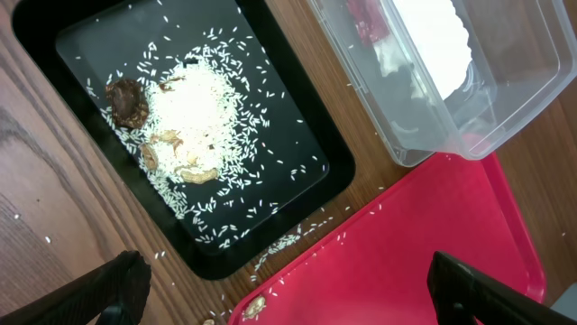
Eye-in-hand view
Which sits further from the lens, the spot at pixel (353, 67) or the spot at pixel (88, 42)?
Answer:
The spot at pixel (353, 67)
distance from camera to the spot at pixel (361, 154)? (in cm)
Answer:
34.8 centimetres
Estimate how far from the lens the spot at pixel (557, 162) is. (in cm)
Answer:
45.4 centimetres
Depth reading at the spot at pixel (370, 88)? (in cm)
Answer:
34.2 centimetres
What's the camera's distance to the spot at pixel (361, 43)? (in cm)
Answer:
33.1 centimetres
Depth of the spot at pixel (148, 128) from the viewer? (in cm)
Answer:
27.6 centimetres
In three-dimensional space, how far apart are the spot at pixel (557, 162) and the spot at pixel (353, 67)? (in cm)
Answer:
38.2 centimetres
Let me check the distance from the spot at pixel (148, 128) to the spot at pixel (88, 42). (in cm)
Answer:
9.0 centimetres
